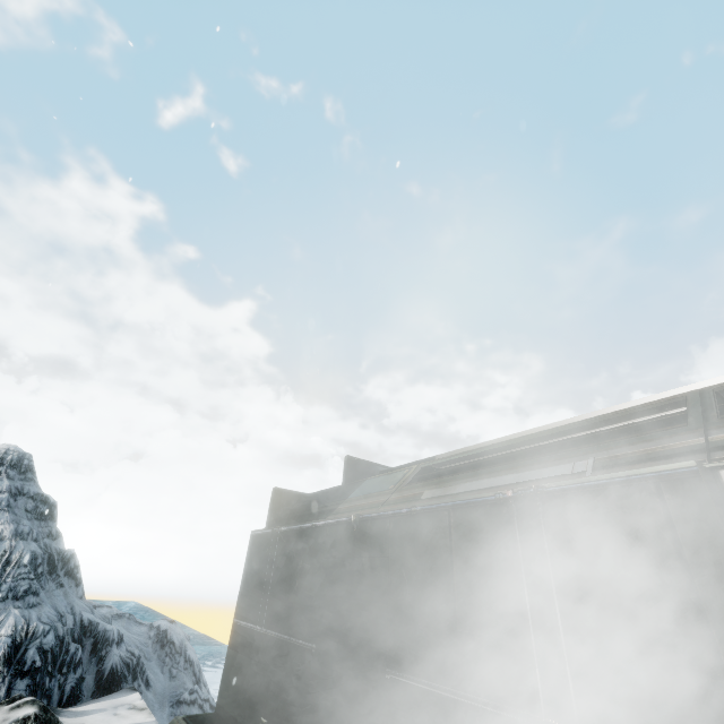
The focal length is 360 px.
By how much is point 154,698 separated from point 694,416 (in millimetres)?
11600

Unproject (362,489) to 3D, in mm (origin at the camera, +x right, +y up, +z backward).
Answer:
(10, -2216, -6305)

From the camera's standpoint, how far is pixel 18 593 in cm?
721

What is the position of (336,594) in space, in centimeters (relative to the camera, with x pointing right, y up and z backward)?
(-32, -290, -451)

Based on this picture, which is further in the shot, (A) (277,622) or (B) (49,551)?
(B) (49,551)

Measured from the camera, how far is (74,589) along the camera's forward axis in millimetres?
8609

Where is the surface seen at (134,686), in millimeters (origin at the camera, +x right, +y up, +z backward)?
(-4782, -6799, -7594)

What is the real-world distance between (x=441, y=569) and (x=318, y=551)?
7.65 ft

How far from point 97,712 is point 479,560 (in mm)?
7650

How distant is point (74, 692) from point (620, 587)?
951cm

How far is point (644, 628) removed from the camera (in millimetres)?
2162

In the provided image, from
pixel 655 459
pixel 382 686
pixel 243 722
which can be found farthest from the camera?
pixel 243 722

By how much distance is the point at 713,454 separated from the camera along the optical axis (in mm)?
2475

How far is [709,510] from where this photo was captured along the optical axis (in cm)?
212

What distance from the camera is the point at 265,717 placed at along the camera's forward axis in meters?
4.78

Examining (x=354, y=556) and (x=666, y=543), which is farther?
(x=354, y=556)

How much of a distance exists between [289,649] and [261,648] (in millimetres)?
861

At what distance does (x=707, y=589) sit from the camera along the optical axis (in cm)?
201

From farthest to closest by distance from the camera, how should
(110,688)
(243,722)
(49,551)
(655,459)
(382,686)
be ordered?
(49,551)
(110,688)
(243,722)
(382,686)
(655,459)

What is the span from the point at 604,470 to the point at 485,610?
4.94 ft

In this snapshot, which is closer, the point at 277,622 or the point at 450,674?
the point at 450,674

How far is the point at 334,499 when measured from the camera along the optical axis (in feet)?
22.0

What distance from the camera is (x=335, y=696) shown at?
12.9ft
